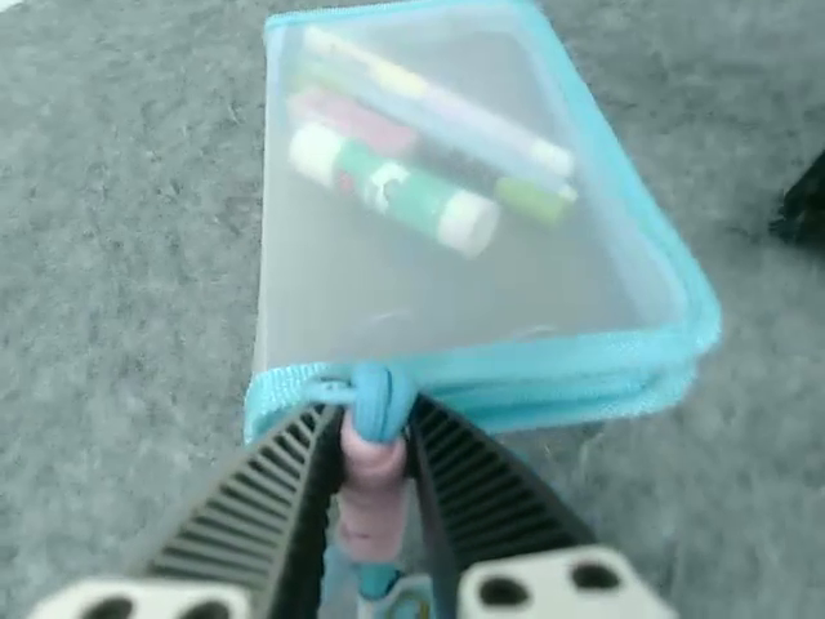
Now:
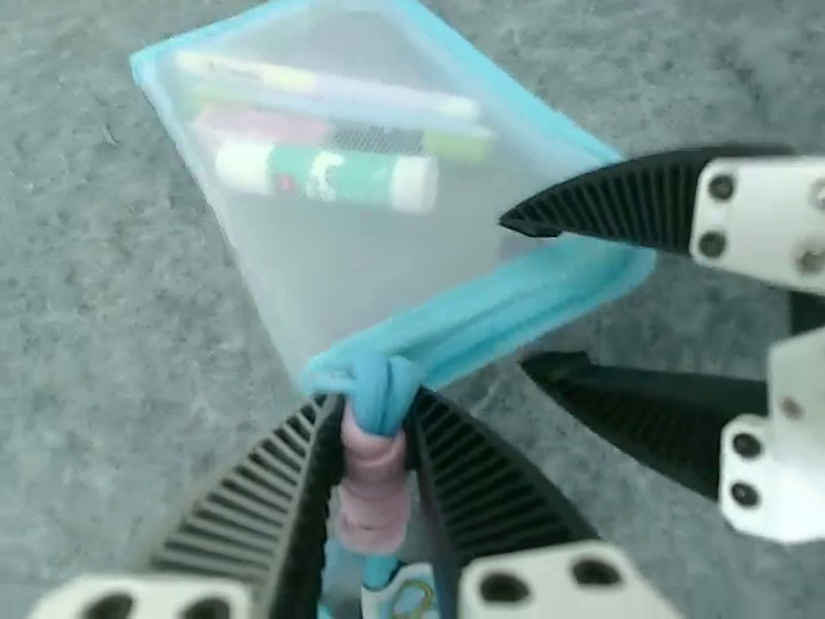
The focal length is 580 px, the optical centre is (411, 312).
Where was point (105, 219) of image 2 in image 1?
[218, 194]
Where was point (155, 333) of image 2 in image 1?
[252, 314]
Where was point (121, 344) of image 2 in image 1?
[217, 321]
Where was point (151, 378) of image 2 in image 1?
[242, 359]
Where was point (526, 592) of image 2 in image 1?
on the gripper
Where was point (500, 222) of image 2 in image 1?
moved
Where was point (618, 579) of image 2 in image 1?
on the gripper
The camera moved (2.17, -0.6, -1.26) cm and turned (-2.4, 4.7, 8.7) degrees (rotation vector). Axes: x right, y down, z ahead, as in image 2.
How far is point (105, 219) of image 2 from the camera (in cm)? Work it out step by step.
Same point in image 1: (218, 194)
Lens distortion: small
Corrected for the turn = (218, 194) rotated by (2.4, -4.7, -8.7) degrees = (143, 200)
Parallax in x = 143 - 105 = 38 px
Pixels from centre = 143 - 411 = -268 px
Depth = (focal length × move right - pixels from centre × move ahead) / parallax = (580 × 2.17 - (-268) × (-1.26)) / 38 = (1258.6 - 337.68) / 38 = 920.92 / 38 = 24.2 cm
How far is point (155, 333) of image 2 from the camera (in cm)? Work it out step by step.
Same point in image 1: (252, 314)
Lens distortion: small
Corrected for the turn = (252, 314) rotated by (2.4, -4.7, -8.7) degrees = (200, 318)
Parallax in x = 200 - 155 = 45 px
Pixels from centre = 200 - 411 = -211 px
Depth = (focal length × move right - pixels from centre × move ahead) / parallax = (580 × 2.17 - (-211) × (-1.26)) / 45 = (1258.6 - 265.86) / 45 = 992.74 / 45 = 22.1 cm
